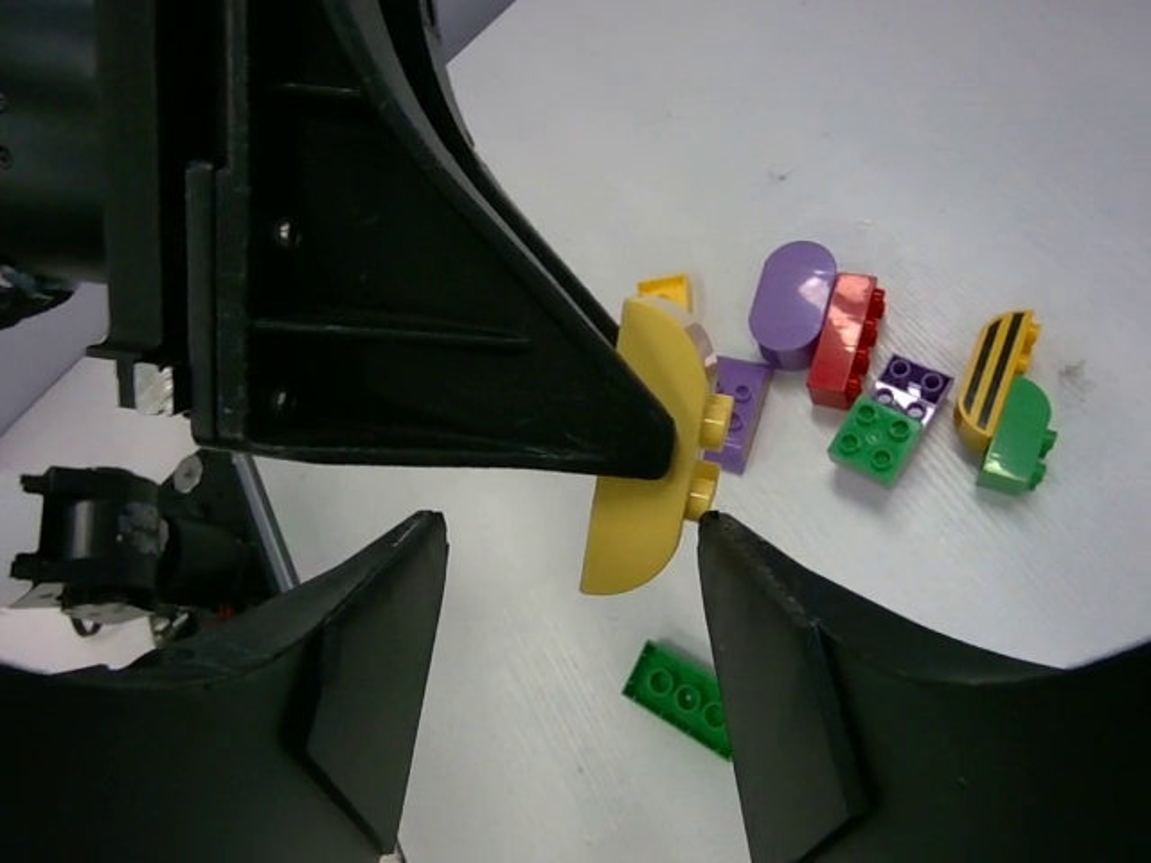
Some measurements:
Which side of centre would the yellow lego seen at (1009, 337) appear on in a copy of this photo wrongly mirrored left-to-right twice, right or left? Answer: Right
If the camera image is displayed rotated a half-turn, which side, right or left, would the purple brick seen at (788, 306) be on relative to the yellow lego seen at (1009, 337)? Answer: Right
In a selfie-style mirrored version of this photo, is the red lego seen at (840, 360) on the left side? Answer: Yes
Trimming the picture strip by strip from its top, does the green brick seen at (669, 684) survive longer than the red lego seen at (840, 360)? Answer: Yes
